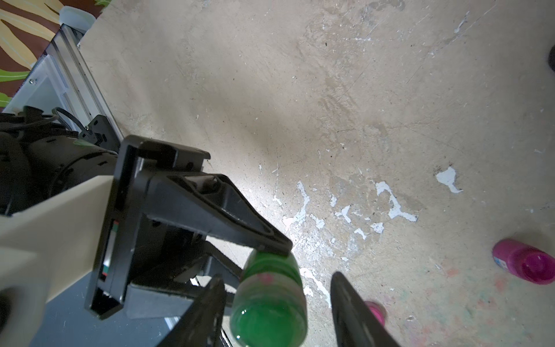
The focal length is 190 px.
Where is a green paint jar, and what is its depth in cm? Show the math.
Pixel: (268, 310)
Edge pixels: (234, 298), (305, 298)
Size in the image = 305 − 234 = 71 px
True size ≈ 3.1 cm
Depth = focal length × true size / size in the image = 190 × 3.1 / 71 = 8.3 cm
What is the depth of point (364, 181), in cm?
25.9
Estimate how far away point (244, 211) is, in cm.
13.5
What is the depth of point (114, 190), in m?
0.108
